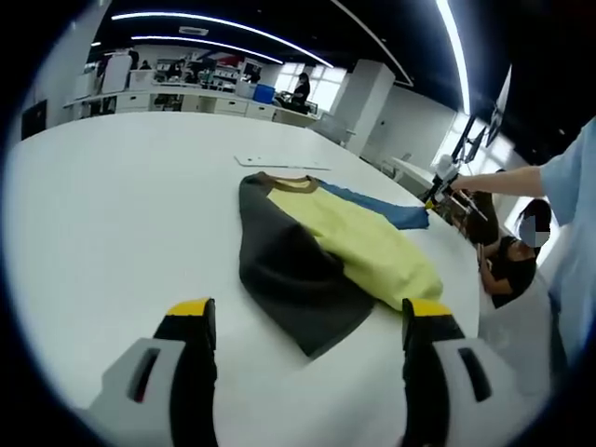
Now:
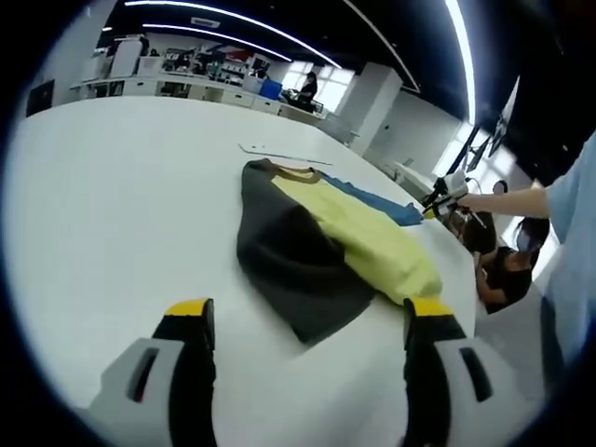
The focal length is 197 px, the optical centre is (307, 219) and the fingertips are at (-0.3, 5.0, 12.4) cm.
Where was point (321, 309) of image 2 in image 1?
[324, 323]
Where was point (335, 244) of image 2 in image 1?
[334, 258]
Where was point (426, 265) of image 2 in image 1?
[426, 271]
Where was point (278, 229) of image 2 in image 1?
[278, 249]
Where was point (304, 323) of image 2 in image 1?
[308, 337]
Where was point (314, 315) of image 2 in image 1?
[317, 329]
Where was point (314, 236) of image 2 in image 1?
[312, 252]
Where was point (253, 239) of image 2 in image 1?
[254, 261]
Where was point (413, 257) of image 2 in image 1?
[412, 263]
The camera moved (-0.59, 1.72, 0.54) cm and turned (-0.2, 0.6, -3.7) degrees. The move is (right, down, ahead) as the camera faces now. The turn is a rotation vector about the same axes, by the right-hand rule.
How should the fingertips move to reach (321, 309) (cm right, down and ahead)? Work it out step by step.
In image 1: (324, 323)
Lens distortion: too large to triangulate
Estimated depth ≈ 15.9 cm
Right of the camera ≈ 1.3 cm
Down from the camera ≈ 7.9 cm
From the fingertips = (right, down, depth) − fingertips = (1.3, 7.9, 15.9) − (-0.3, 5.0, 12.4) = (1.6, 2.9, 3.5) cm
Would the fingertips close on that exact spot? no
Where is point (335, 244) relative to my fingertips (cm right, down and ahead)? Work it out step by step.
In image 1: (334, 258)
Lens distortion: small
Corrected for the turn = (334, 258) rotated by (0.2, -0.6, 3.7) degrees = (329, 259)
Parallax in y = 259 − 244 = 15 px
Pixels from centre = 259 − 219 = 40 px
Depth = (focal length × move down − pixels from centre × move ahead) ÷ parallax = (197 × 1.72 − 40 × 0.54) ÷ 15 = (338.84 − 21.6) ÷ 15 = 317.24 ÷ 15 = 21.1 cm
Right of the camera = (x − centre x) × depth ÷ focal length = (335 − 307) × 21.1 ÷ 197 = 3.0 cm
Down from the camera = (y − centre y) × depth ÷ focal length = (244 − 219) × 21.1 ÷ 197 = 2.7 cm
From the fingertips = (right, down, depth) − fingertips = (3.0, 2.7, 21.1) − (-0.3, 5.0, 12.4) = (3.3, -2.3, 8.7) cm
Would the fingertips close on that exact spot? no
